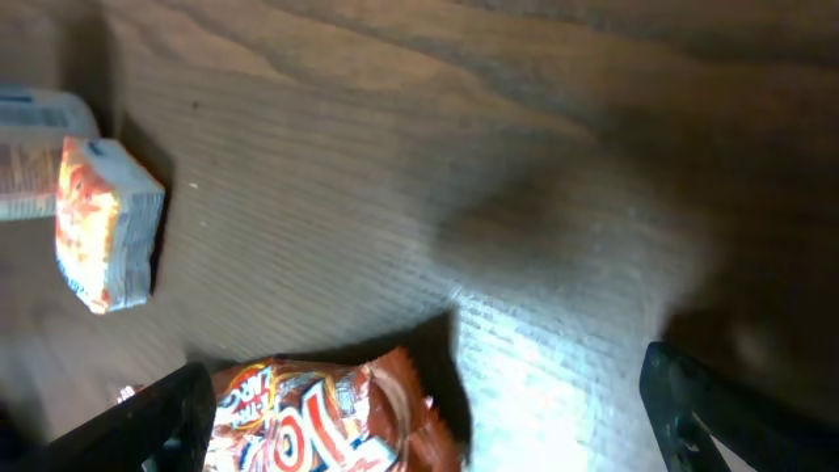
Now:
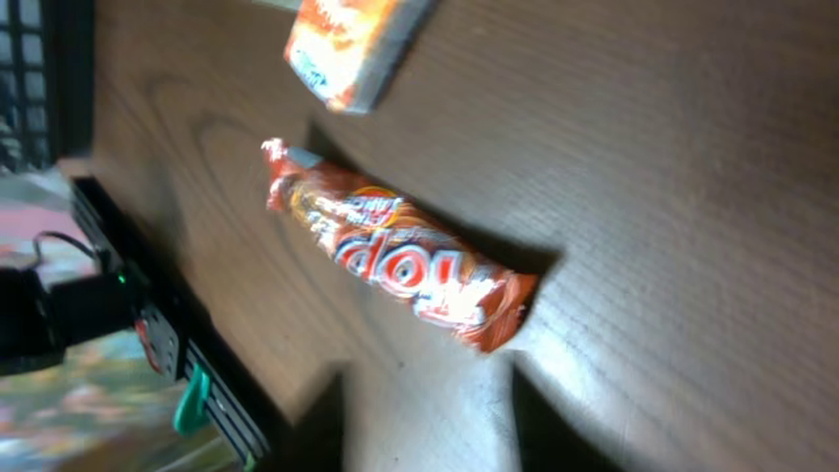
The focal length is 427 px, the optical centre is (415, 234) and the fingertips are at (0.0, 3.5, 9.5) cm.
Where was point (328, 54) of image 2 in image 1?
[76, 264]
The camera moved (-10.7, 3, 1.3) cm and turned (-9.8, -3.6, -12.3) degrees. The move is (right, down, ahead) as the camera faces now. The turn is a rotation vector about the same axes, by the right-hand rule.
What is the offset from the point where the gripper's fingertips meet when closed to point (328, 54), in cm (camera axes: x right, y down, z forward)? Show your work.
Same point in image 1: (76, 264)
Lens distortion: small
With the camera's turn undone = (76, 264) rotated by (9.8, 3.6, 12.3) degrees = (121, 123)
Disparity in x = 121 − 328 = -207 px
Pixels from centre = 121 − 415 = -294 px
Depth = (focal length × move right − pixels from centre × move ahead) / disparity = (427 × (-10.7) − (-294) × 1.3) / (-207) = (-4568.9 − (-382.2)) / (-207) = -4186.7 / (-207) = 20.2 cm
Right of the camera = (x − centre x) × depth / focal length = (328 − 415) × 20.2 / 427 = -4.1 cm
Down from the camera = (y − centre y) × depth / focal length = (54 − 234) × 20.2 / 427 = -8.5 cm
Offset = (right, down, depth) − fingertips = (-4.1, -8.5, 20.2) − (0.0, 3.5, 9.5) = (-4.1, -12.0, 10.7) cm
If I closed now, would that point be between the fingertips? no
